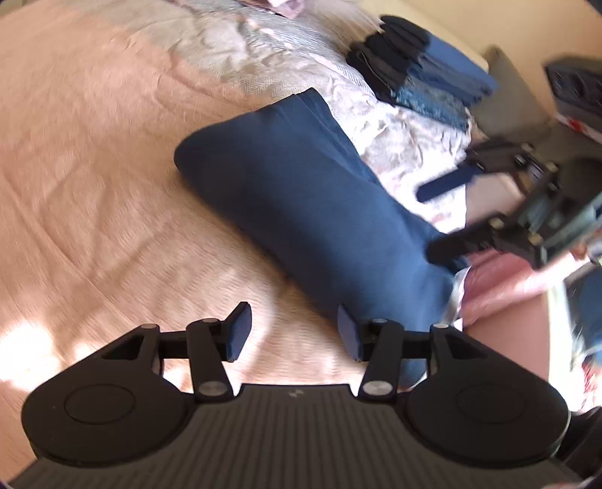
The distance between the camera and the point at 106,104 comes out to 0.27 metres.
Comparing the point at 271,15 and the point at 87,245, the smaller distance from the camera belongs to the point at 87,245.
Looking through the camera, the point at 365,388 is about 0.06 metres away.
